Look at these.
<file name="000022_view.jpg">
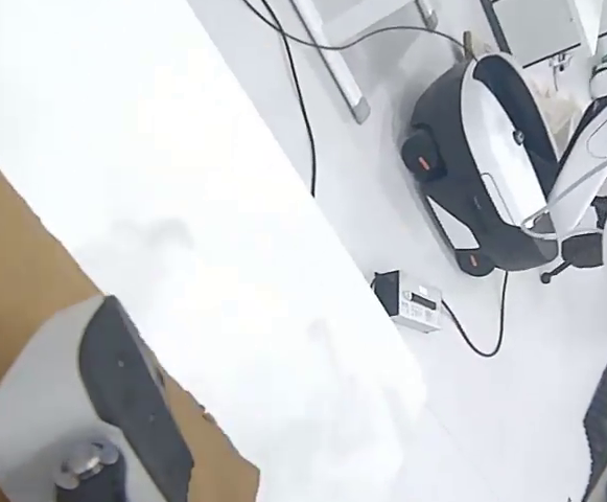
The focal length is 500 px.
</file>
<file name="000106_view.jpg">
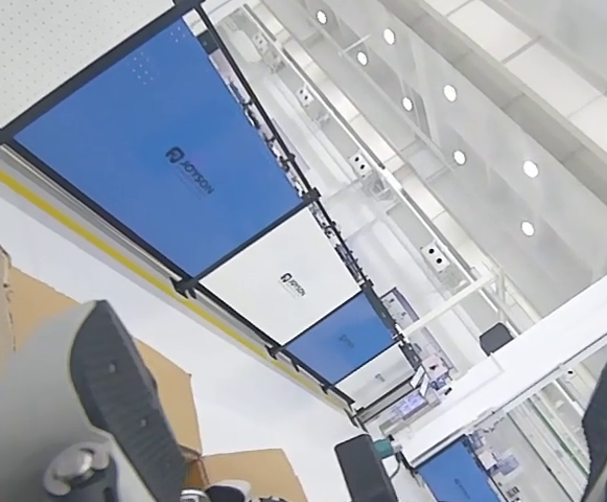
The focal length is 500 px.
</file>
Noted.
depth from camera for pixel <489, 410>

7.63 metres

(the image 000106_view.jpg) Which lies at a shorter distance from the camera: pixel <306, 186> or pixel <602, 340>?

Pixel <306, 186>

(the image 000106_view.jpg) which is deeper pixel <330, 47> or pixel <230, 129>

Pixel <330, 47>

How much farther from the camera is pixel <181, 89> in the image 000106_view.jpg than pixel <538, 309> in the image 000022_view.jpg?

0.36 metres

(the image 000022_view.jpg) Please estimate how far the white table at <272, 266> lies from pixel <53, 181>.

0.14 metres

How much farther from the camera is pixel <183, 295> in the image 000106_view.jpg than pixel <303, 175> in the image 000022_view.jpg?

2.29 metres

